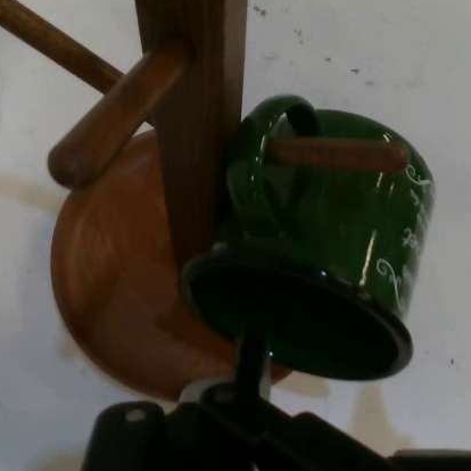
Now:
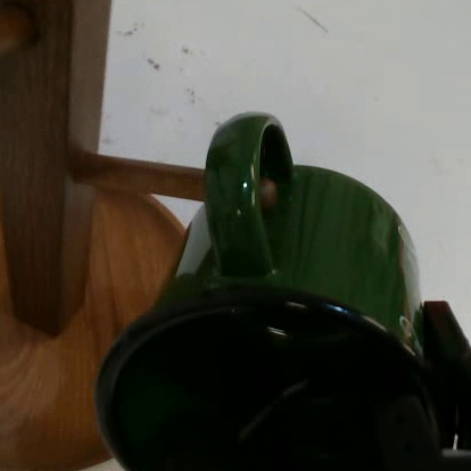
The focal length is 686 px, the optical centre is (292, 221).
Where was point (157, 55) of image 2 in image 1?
[262, 2]
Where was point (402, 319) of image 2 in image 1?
moved
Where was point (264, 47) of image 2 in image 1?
out of view
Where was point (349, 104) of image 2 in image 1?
[457, 16]
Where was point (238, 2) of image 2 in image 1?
out of view
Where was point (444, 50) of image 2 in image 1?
out of view
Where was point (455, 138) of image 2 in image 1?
out of view
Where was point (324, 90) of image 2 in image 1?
[430, 6]
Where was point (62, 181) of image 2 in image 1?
[214, 162]
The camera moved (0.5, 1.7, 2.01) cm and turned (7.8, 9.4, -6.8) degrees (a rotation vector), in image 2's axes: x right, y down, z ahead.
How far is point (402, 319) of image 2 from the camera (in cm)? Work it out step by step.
Match in image 1: it moved, so can't triangulate
Depth by eye ≈ 15.0 cm
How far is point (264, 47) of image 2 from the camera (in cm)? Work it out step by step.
Match in image 1: out of view, so can't triangulate
Depth by eye ≈ 45.8 cm
